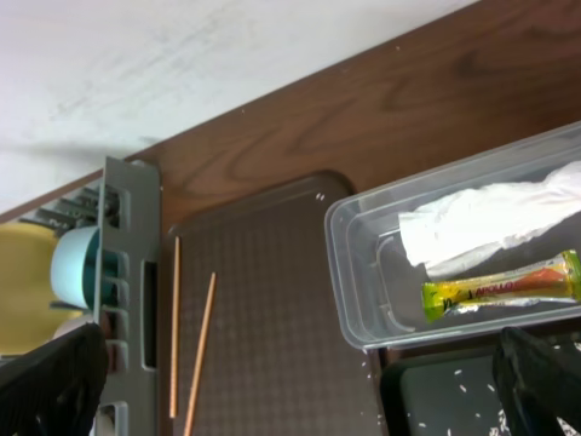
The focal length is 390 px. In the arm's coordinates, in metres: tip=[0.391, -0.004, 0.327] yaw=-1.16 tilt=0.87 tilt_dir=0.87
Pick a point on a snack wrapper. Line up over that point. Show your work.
Snack wrapper: pixel (550, 280)
Going straight down, the gripper lands at: (461, 353)
Error right in the picture ≈ 0.082 m
Error up in the picture ≈ 0.060 m
Picture right, in the arm's axes = (cos(yaw), sin(yaw)) = (cos(-1.16), sin(-1.16)) = (0.399, -0.917)
Picture up, in the arm's axes = (-sin(yaw), cos(yaw)) = (0.917, 0.399)
Move = error right × picture right + error up × picture up = 0.082 × (0.399, -0.917) + 0.060 × (0.917, 0.399) = (0.088, -0.051) m
New position = tip + move = (0.391, -0.004) + (0.088, -0.051) = (0.479, -0.055) m
Length of the move = √(0.088² + (-0.051)²) = 0.102 m
Already lined up (within 0.02 m)? 0.102 ≥ 0.02, so no
